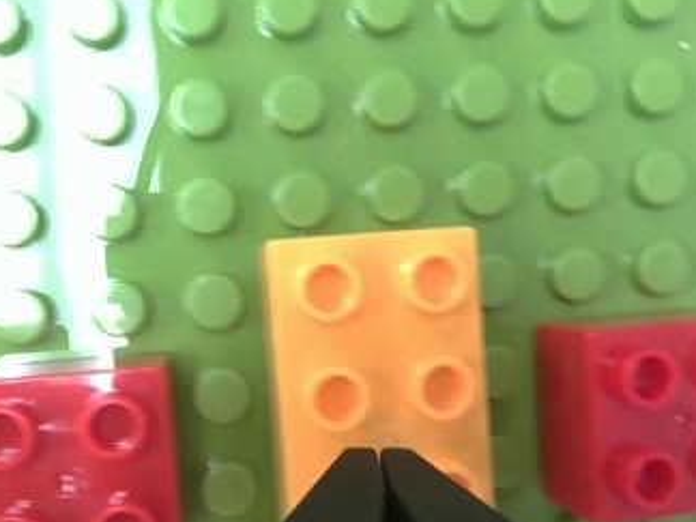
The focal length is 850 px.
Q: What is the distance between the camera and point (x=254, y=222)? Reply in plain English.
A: The camera is 5.9 inches from point (x=254, y=222).
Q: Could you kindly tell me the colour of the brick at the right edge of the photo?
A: Red
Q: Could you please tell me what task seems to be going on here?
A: The gripper seems to be handling toy building bricks on a studded baseplate.
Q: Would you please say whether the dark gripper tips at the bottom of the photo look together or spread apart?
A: Close together
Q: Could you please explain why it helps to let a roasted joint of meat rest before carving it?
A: Resting helps the meat hold on to its juices when it is carved.
